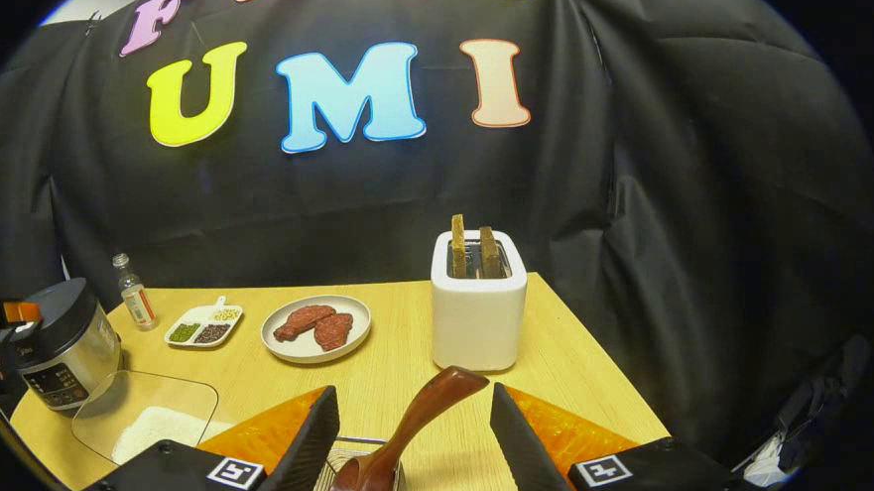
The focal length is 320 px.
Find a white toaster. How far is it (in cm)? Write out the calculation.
Location: (478, 307)
Opposite edges: (432, 301), (524, 301)
Size in the image = 524 − 432 = 92 px
Actual size ≈ 11.3 cm
Depth = focal length × actual size / size in the image = 320 × 11.3 / 92 = 39.3 cm
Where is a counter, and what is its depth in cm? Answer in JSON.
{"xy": [570, 361], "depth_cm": 40.5}
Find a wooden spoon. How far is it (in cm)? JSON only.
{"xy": [402, 441], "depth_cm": 18.7}
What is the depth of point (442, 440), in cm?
30.5
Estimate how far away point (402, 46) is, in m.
0.649
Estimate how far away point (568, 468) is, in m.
0.068
